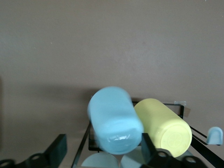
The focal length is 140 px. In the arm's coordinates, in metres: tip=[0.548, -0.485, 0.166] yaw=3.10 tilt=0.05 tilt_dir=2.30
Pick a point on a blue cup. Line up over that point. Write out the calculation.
Blue cup: pixel (113, 121)
Spot straight below the gripper: (104, 136)
Error right in the picture ≈ 0.012 m
Error up in the picture ≈ 0.020 m
Picture right, in the arm's axes = (cos(yaw), sin(yaw)) = (cos(3.10), sin(3.10)) = (-0.999, 0.042)
Picture up, in the arm's axes = (-sin(yaw), cos(yaw)) = (-0.042, -0.999)
Move = error right · picture right + error up · picture up = 0.012 · (-0.999, 0.042) + 0.020 · (-0.042, -0.999) = (-0.013, -0.019) m
Target = tip + move = (0.548, -0.485) + (-0.013, -0.019) = (0.535, -0.504) m
Length of the move = √((-0.013)² + (-0.019)²) = 0.023 m
Lined up before moving (within 0.02 m)? 0.023 ≥ 0.02, so no
